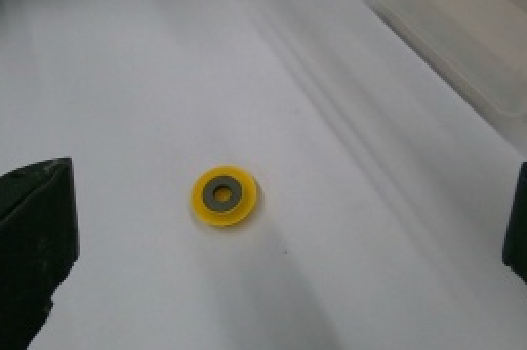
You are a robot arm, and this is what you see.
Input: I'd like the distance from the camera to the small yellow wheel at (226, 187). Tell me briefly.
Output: 20.4 centimeters or so.
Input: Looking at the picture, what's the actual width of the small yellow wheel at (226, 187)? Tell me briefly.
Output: Close to 2.9 centimeters.
